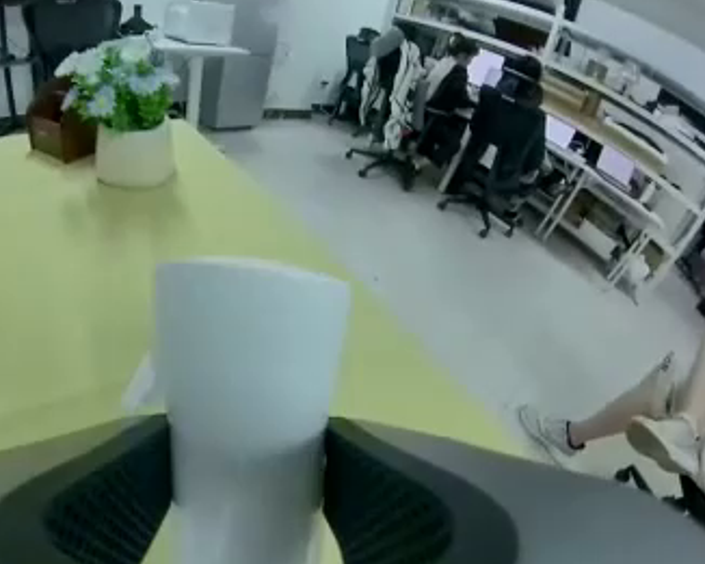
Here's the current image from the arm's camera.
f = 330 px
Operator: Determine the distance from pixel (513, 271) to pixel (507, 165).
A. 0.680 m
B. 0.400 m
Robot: A. 0.680 m
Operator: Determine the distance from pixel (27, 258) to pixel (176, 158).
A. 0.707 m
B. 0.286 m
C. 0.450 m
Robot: B. 0.286 m
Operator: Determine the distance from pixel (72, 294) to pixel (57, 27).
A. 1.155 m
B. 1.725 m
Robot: B. 1.725 m
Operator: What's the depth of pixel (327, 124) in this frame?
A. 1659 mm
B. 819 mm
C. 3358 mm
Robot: C. 3358 mm
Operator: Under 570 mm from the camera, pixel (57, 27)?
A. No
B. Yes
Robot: A. No
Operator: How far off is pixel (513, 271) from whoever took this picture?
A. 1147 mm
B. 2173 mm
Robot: B. 2173 mm
